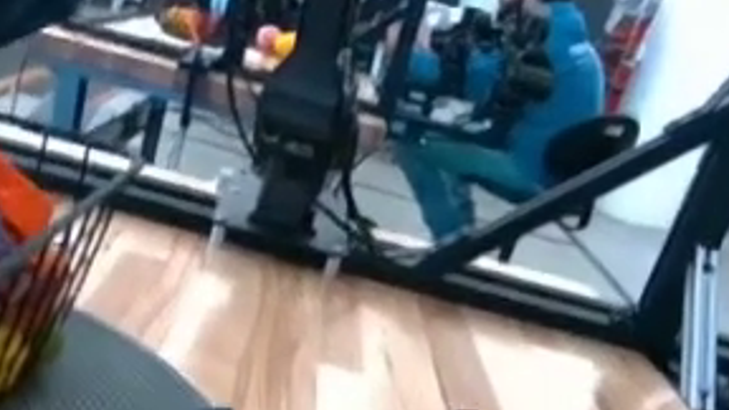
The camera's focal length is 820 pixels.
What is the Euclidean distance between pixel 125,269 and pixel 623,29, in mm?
Best guess: 4723 mm.
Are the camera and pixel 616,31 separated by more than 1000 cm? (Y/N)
N
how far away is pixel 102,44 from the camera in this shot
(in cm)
Depth: 172.6 cm.
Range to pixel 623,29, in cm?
That's 492.9 cm.
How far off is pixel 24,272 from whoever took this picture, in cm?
Depth: 30.3 cm.
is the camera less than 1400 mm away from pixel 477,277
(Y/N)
Y
